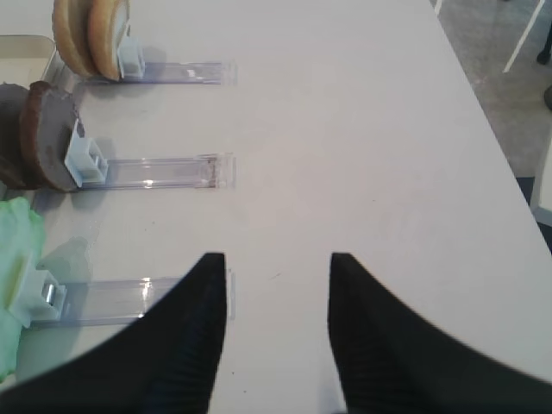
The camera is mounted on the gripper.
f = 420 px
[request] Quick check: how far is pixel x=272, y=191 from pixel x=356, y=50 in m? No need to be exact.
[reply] They're about 0.25 m apart.
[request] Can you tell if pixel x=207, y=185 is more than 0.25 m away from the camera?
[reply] Yes.
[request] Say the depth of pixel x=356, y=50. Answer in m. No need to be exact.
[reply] It's about 0.53 m away.
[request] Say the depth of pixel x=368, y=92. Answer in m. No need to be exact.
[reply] About 0.48 m from the camera.
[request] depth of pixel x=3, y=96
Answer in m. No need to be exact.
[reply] It's roughly 0.35 m from the lens.
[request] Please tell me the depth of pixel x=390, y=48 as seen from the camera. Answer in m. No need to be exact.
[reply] I'd say 0.53 m.
